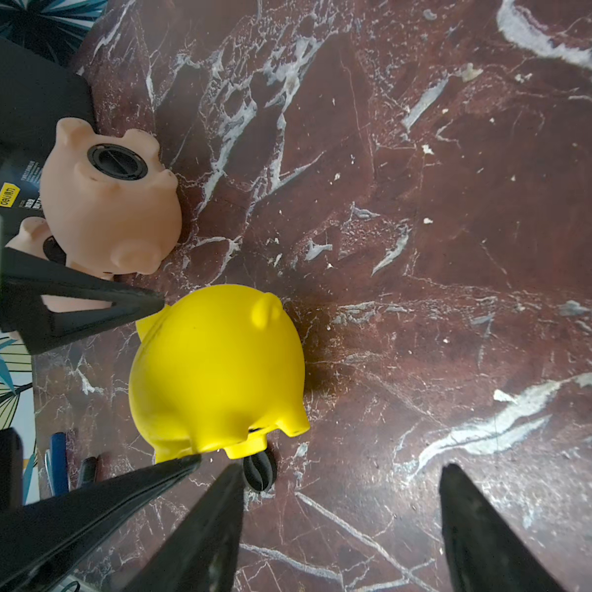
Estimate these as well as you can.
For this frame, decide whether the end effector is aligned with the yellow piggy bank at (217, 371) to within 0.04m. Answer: No.
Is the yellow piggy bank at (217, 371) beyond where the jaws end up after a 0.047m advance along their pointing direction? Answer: Yes.
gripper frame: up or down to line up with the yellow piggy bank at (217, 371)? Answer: Down.
